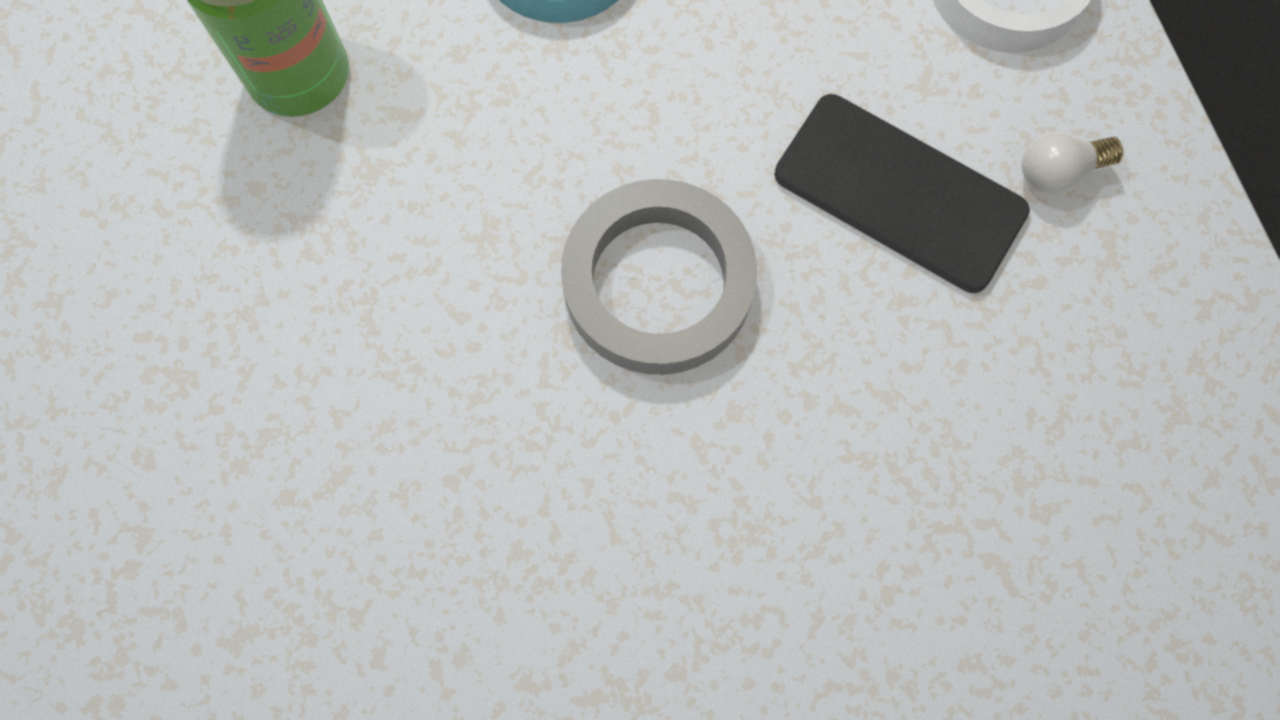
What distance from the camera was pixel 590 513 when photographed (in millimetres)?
600

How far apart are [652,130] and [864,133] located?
0.417 ft

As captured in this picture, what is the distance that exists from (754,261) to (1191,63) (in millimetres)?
722

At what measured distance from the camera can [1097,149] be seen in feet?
2.08

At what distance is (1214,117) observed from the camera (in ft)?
3.55

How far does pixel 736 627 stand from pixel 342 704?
0.21 m

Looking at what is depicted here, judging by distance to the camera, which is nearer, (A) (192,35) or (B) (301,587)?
(B) (301,587)

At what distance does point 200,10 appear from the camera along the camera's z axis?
56.0cm

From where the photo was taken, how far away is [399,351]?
625 mm

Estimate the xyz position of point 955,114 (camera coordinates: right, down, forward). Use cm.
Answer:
(19.3, -15.0, 66.8)

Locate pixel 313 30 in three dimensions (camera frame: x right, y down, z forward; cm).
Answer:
(-18.0, -18.2, 60.3)

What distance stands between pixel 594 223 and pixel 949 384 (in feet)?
0.73

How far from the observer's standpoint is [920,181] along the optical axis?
647 millimetres

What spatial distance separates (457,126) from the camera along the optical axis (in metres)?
0.66

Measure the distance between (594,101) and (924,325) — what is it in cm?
24.0

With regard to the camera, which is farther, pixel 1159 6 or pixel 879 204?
pixel 1159 6

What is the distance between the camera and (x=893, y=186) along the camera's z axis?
646 mm

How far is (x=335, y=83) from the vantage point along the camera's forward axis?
0.65 metres

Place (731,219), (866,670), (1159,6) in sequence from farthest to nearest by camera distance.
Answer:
1. (1159,6)
2. (731,219)
3. (866,670)

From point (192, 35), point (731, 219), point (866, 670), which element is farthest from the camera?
point (192, 35)

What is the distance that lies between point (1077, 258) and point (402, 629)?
43.8 centimetres

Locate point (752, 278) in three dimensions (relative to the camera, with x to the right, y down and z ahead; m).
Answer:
(0.063, -0.046, 0.613)

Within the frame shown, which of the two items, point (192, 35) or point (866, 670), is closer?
point (866, 670)
